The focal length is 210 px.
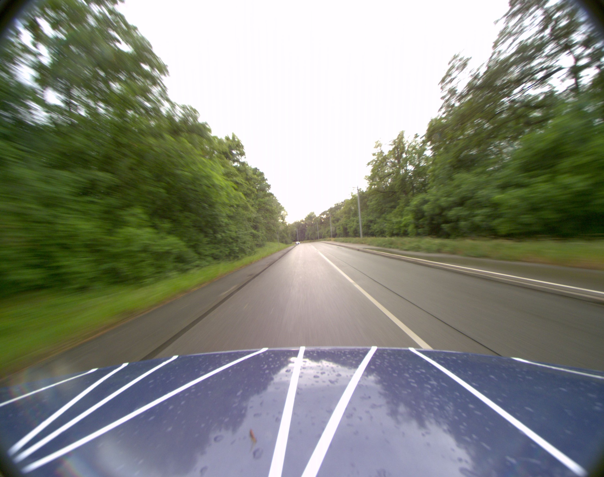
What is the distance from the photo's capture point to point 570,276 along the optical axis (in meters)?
6.62

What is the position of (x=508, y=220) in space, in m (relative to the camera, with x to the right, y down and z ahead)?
(10.11, -1.01, 10.47)

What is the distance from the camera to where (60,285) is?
591 cm

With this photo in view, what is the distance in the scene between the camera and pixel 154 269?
7985 millimetres

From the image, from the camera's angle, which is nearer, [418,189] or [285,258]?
[285,258]

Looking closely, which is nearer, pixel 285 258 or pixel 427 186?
pixel 285 258

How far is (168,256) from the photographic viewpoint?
28.6ft

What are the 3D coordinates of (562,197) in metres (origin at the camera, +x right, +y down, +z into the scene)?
(10.25, -1.71, 8.39)

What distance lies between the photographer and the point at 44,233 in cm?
581

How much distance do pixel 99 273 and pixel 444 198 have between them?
20.7 metres

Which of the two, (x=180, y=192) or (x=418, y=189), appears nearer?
(x=180, y=192)

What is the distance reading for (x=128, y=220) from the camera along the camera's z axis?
7.91 metres

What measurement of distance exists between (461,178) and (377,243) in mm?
10123

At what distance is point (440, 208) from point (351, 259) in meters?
8.46

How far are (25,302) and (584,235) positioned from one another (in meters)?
18.8

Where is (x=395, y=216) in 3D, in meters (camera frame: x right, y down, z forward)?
(12.68, -3.29, 29.02)

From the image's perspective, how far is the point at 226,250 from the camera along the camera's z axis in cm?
1503

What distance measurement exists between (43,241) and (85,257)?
1129 millimetres

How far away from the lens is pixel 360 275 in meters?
8.90

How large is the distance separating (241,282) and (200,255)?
555cm

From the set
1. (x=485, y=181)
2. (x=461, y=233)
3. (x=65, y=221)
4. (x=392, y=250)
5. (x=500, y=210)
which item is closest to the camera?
(x=65, y=221)

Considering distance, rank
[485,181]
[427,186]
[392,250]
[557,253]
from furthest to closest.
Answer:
[427,186]
[392,250]
[485,181]
[557,253]

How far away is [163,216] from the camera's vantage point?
13155 mm
